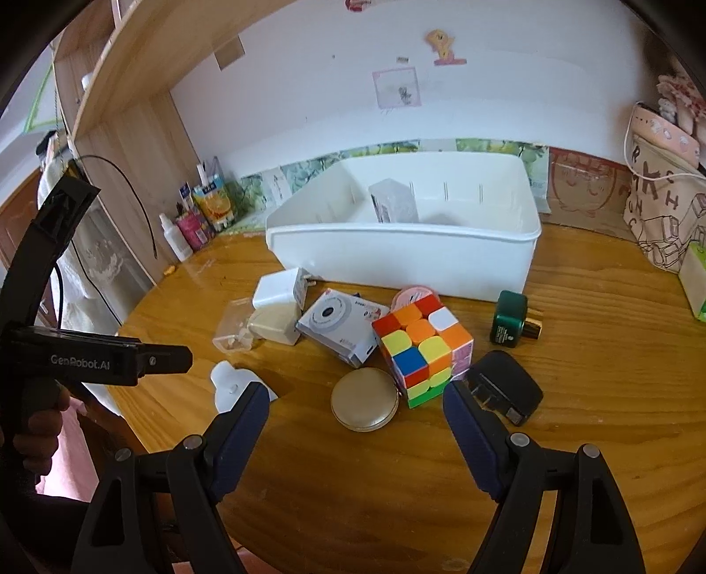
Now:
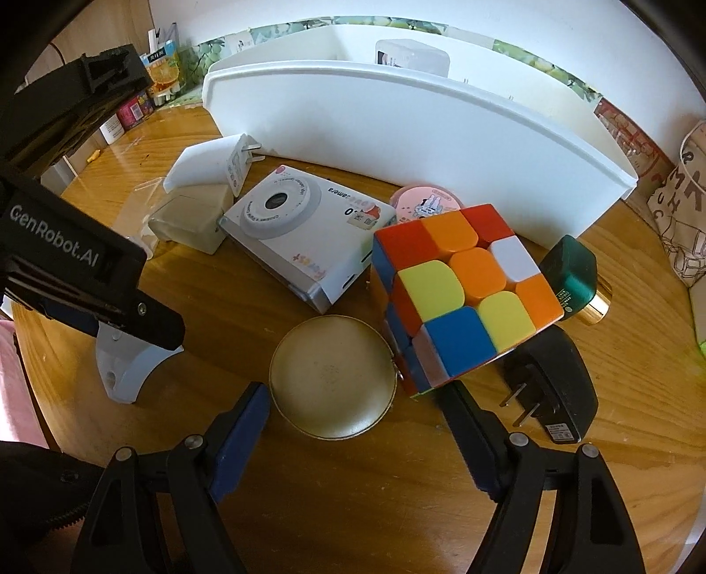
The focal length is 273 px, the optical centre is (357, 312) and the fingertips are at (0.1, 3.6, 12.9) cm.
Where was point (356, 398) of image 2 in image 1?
[375, 408]
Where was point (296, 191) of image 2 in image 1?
[338, 305]
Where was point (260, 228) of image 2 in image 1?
[321, 328]
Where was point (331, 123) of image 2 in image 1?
[350, 259]
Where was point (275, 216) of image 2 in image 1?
[328, 320]
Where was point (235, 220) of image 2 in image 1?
[306, 325]
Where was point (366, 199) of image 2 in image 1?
[374, 305]
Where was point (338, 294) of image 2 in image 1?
[365, 357]
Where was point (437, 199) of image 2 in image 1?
[419, 294]
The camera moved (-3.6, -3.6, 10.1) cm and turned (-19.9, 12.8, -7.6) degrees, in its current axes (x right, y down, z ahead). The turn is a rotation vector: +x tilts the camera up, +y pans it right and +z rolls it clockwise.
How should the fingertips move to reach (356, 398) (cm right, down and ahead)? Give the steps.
Same point in image 1: (375, 408)
Lens distortion: small
Corrected for the turn = (375, 408) rotated by (19.9, -12.8, 7.6) degrees = (308, 307)
Parallax in y = 307 - 398 = -91 px
Pixels from centre = 307 - 312 = -5 px
Depth = (focal length * move down - pixels from centre * move ahead) / parallax = (273 * (-3.6) - (-5) * 10.1) / (-91) = (-982.8 - (-50.5)) / (-91) = -932.3 / (-91) = 10.2 cm
Right of the camera = (x - centre x) * depth / focal length = (356 - 357) * 10.2 / 273 = 0.0 cm
Down from the camera = (y - centre y) * depth / focal length = (398 - 312) * 10.2 / 273 = 3.2 cm
From the fingertips = (right, down, depth) - fingertips = (0.0, 3.2, 10.2) - (0.1, 3.6, 12.9) = (-0.1, -0.4, -2.7) cm
Between the fingers? maybe
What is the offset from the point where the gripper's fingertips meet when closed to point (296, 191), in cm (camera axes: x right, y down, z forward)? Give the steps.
Same point in image 1: (338, 305)
Lens distortion: too large to triangulate
Estimated depth: about 12.8 cm
Right of the camera: about -3.1 cm
Down from the camera: about -6.2 cm
From the fingertips = (right, down, depth) - fingertips = (-3.1, -6.2, 12.8) - (0.1, 3.6, 12.9) = (-3.2, -9.8, -0.1) cm
Between the fingers? no
